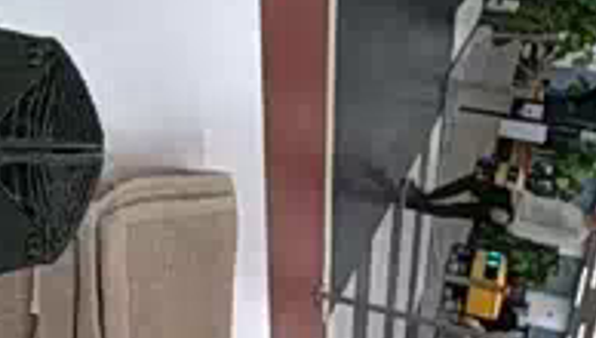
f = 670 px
[INFO] farther object (point 293,299 | point 582,170): Point 582,170
[INFO] point 419,216 distance from lens: 6.58 metres
[INFO] point 447,167 depth: 7.52 metres
[INFO] camera range to point 296,133: 3.15 metres
[INFO] point 400,179 z distance from camera: 5.47 metres
[INFO] viewer distance to point 133,81: 0.41 metres
[INFO] distance between point 133,81 and point 296,133: 2.74 metres
